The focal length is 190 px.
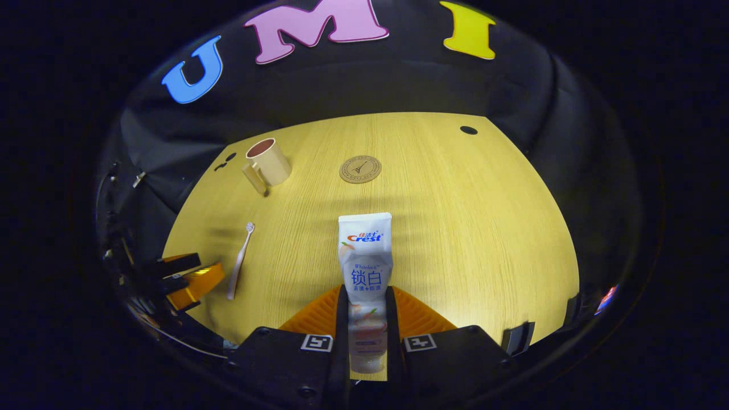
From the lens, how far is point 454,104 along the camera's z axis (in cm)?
47.5

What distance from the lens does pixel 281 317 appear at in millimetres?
226

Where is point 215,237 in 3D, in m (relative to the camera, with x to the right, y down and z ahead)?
(-0.376, 0.079, 0.341)

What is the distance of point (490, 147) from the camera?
389 millimetres

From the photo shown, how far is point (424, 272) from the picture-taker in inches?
9.76

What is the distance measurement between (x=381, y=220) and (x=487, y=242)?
0.754ft

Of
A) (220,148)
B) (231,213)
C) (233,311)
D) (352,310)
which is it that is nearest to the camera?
(352,310)

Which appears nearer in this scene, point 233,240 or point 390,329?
point 390,329

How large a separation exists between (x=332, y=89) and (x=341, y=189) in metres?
0.385

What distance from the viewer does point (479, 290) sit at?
210mm

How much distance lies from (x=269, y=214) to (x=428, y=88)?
60.7 centimetres

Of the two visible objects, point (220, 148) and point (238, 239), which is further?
point (220, 148)

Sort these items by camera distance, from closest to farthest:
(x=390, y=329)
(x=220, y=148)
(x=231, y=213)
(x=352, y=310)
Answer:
(x=390, y=329) → (x=352, y=310) → (x=231, y=213) → (x=220, y=148)

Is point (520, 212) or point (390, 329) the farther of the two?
point (520, 212)

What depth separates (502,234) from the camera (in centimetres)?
25.4

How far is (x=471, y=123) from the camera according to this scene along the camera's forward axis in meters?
0.470

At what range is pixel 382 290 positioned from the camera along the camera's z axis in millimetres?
123

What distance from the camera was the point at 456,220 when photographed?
0.949 ft

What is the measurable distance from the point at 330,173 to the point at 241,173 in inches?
12.90

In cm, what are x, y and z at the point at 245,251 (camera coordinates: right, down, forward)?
(-24.6, 9.7, 31.1)

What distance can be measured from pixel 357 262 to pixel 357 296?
0.099 feet

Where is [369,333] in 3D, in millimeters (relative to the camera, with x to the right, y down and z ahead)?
(3, 97, 99)

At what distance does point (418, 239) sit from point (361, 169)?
216 mm
